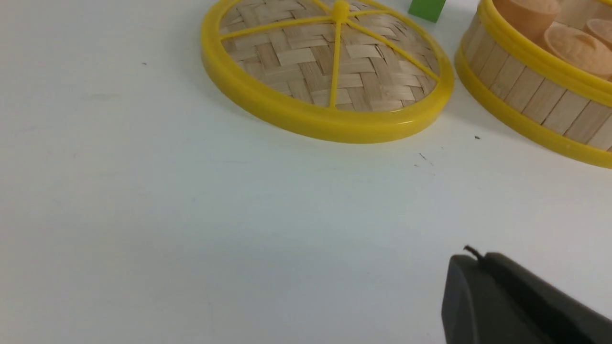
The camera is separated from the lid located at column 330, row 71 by 325 mm.
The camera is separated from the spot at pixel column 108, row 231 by 225 mm.
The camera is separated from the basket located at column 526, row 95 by 352 mm.
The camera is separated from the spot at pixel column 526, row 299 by 93 mm.
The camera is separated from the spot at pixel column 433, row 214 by 280 mm.
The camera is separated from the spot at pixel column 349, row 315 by 219 mm.
